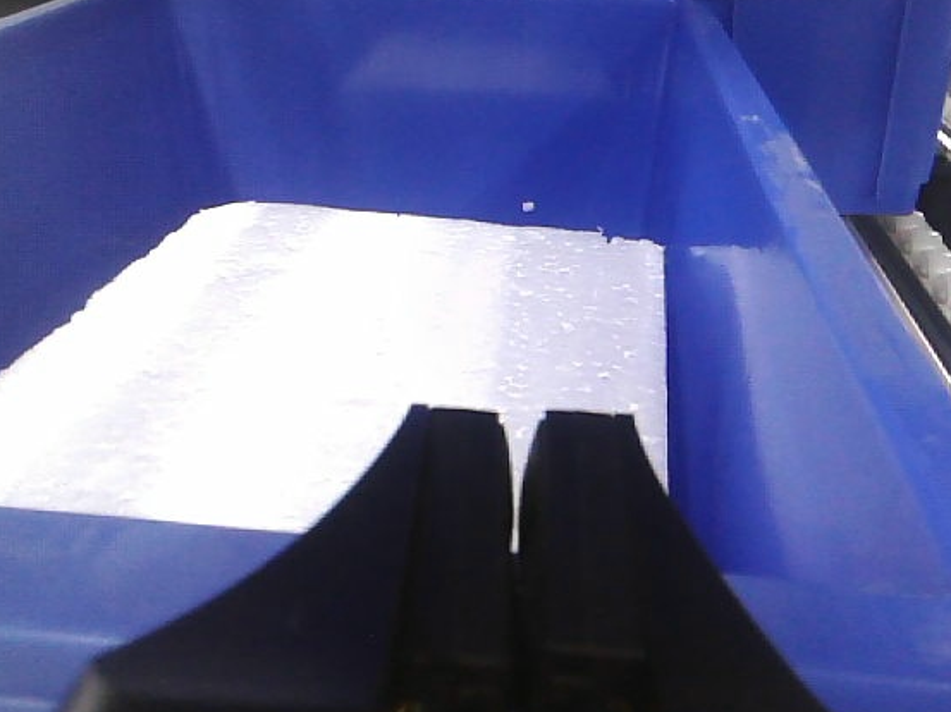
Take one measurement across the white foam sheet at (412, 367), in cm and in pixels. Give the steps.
True size: about 27.6 cm
Edge pixels: (11, 367), (664, 367)
Apparent size = 664 - 11 = 653 px
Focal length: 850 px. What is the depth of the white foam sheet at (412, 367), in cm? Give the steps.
Depth = focal length * true size / apparent size = 850 * 27.6 / 653 = 35.9 cm
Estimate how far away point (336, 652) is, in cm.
6.6
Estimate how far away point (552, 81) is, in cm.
51.0
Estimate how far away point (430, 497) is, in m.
0.093
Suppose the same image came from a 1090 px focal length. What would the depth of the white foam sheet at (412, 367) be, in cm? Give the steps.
Depth = focal length * true size / apparent size = 1090 * 27.6 / 653 = 46.1 cm
